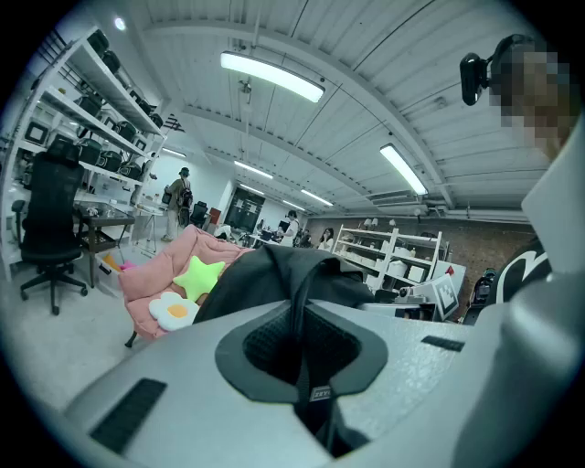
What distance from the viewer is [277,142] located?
8.777ft

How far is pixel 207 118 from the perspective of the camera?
2.15 meters

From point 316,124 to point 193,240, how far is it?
97.64 inches

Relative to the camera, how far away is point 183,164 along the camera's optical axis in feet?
14.08

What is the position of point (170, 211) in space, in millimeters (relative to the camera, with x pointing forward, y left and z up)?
(2502, 2791, 486)

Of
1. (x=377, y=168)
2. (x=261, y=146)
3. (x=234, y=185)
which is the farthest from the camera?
(x=234, y=185)

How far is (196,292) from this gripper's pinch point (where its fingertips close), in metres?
1.03

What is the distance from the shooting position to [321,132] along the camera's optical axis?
2.13m

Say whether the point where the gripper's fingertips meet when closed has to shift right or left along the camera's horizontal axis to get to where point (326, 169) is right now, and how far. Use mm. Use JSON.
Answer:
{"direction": "right", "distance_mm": 777}

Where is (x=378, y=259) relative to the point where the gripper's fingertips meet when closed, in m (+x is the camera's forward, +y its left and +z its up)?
(2.888, -2.047, -0.580)

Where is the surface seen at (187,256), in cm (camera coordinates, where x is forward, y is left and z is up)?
(94.4, 85.0, -18.9)

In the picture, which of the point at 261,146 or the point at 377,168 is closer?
the point at 377,168

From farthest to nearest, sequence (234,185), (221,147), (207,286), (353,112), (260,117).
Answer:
(234,185) > (221,147) > (260,117) > (353,112) > (207,286)

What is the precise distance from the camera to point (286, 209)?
544.2cm

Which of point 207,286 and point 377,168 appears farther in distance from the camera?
point 377,168

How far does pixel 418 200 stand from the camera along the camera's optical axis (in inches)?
89.50

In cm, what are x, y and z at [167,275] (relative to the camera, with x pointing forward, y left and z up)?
(75.8, 89.6, -30.4)

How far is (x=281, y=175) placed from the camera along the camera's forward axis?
4.66 meters

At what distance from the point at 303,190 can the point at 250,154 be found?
6.604 ft

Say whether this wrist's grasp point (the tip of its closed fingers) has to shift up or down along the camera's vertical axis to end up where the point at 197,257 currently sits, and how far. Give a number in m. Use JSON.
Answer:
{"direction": "down", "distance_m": 0.143}

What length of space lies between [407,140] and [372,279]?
2837 mm

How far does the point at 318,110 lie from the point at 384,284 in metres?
3.90

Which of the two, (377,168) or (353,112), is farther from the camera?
(377,168)

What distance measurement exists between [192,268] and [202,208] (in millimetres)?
4734

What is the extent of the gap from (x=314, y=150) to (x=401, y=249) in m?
2.86

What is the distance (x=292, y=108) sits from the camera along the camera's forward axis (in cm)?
176.5

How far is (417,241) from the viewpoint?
2.30 metres
